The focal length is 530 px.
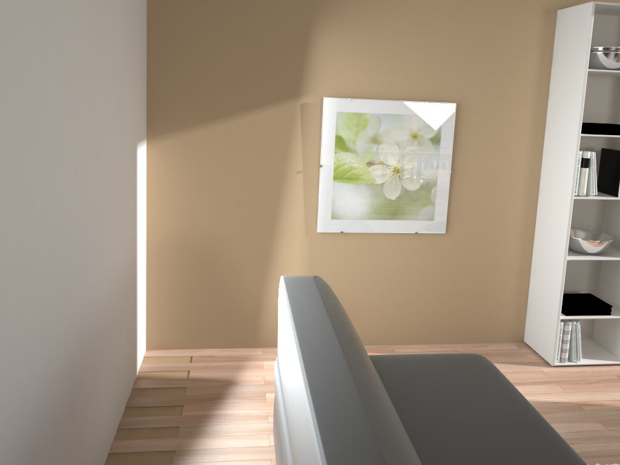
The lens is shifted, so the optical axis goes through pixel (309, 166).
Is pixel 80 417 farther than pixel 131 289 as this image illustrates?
No

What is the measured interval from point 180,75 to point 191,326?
1.50 metres

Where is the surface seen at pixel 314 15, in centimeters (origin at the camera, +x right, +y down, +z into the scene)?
(3, -87, 308)

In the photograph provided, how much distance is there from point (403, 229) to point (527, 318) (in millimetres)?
1064

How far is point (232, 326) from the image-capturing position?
327 centimetres

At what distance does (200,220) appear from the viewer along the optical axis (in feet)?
10.4

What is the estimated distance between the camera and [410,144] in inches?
127

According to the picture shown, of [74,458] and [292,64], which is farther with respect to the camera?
[292,64]

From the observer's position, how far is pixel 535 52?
328 centimetres

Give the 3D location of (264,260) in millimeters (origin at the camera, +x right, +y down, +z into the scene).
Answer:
(-278, 569, 3244)

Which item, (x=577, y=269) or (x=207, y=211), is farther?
(x=577, y=269)

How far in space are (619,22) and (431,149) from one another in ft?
4.68

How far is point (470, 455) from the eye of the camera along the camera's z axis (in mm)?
1665

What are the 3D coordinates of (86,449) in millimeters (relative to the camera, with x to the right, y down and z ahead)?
(-822, 1042, 1962)

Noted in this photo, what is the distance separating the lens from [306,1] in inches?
121

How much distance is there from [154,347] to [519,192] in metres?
2.47

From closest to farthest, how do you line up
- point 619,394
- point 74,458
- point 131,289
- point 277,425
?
1. point 74,458
2. point 277,425
3. point 131,289
4. point 619,394

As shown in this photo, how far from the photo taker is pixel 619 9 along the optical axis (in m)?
3.11

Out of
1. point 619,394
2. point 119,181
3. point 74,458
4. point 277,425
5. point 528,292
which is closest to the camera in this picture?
point 74,458

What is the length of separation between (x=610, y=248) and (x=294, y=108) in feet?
7.26

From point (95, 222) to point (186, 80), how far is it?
1.25m

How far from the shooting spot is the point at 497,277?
11.4 feet

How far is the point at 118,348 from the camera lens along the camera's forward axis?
8.09ft
